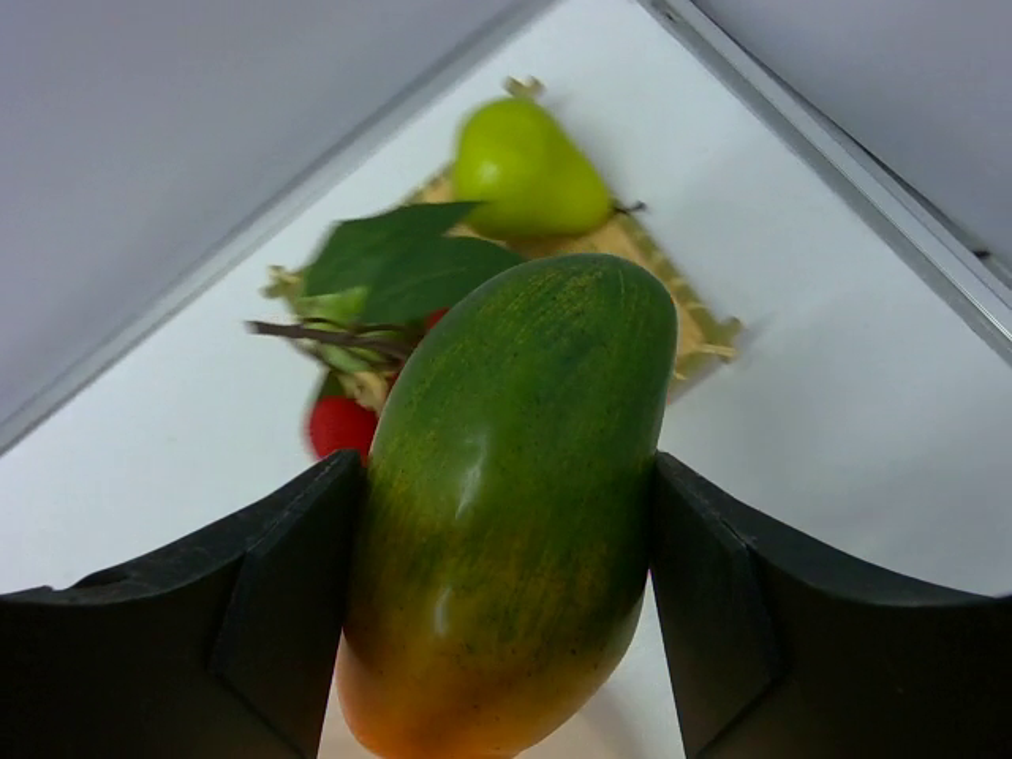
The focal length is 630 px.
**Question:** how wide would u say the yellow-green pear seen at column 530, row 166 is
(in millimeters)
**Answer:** 75 millimeters

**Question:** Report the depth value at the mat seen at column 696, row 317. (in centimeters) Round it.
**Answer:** 34 centimeters

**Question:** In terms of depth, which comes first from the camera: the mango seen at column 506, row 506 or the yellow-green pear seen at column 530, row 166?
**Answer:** The mango

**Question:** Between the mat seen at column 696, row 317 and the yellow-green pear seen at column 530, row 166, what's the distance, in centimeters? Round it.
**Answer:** 12 centimeters

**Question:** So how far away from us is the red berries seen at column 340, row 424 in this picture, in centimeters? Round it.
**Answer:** 31 centimeters

